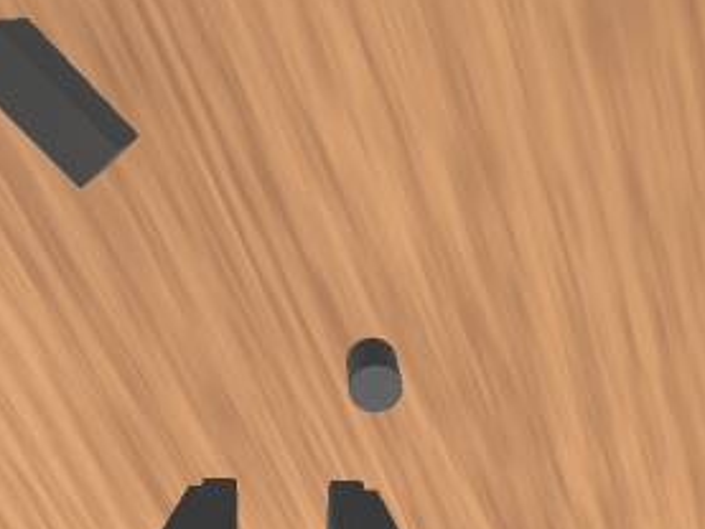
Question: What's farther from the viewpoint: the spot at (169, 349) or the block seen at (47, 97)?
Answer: spot at (169, 349)

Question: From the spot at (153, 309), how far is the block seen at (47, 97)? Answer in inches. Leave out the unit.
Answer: 3.5

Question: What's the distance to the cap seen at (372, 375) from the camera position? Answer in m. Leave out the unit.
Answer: 0.262

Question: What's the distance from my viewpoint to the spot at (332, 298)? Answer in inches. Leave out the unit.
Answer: 10.9

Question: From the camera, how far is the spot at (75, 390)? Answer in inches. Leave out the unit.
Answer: 11.2

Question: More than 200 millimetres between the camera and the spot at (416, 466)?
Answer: yes

